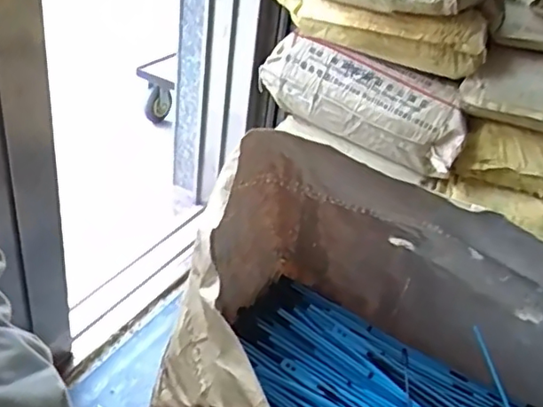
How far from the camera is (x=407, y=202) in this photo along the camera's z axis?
0.573 metres

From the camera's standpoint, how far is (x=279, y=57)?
128.6 cm

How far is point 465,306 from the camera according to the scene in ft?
1.983

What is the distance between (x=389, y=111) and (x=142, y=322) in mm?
697

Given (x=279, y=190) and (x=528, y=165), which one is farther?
(x=528, y=165)

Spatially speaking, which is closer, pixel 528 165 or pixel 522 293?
pixel 522 293

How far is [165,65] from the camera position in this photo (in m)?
1.911

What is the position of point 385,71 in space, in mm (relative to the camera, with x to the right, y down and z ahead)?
(237, -275, 1234)

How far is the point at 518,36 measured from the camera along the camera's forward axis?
1.204 meters

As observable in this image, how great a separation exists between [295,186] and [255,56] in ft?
2.709

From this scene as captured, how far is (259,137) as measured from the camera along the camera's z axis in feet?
1.828

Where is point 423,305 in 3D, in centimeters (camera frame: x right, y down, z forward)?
(16.1, 10.8, 63.1)

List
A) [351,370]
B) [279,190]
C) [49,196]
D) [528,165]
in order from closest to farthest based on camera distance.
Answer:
1. [351,370]
2. [279,190]
3. [49,196]
4. [528,165]

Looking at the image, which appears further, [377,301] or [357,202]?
[377,301]

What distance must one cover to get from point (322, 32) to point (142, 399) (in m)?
0.826

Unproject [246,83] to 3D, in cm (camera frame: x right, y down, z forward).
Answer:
(-6.0, -28.4, 140.0)

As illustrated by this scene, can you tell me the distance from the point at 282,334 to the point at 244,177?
6.12 inches

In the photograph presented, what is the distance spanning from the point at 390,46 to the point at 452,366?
738 millimetres

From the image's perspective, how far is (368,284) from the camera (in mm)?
647

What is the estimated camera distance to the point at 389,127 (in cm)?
124.3

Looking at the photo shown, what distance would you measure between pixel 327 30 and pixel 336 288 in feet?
2.348

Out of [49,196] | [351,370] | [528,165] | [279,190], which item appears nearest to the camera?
[351,370]

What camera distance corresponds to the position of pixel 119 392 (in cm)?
116.6
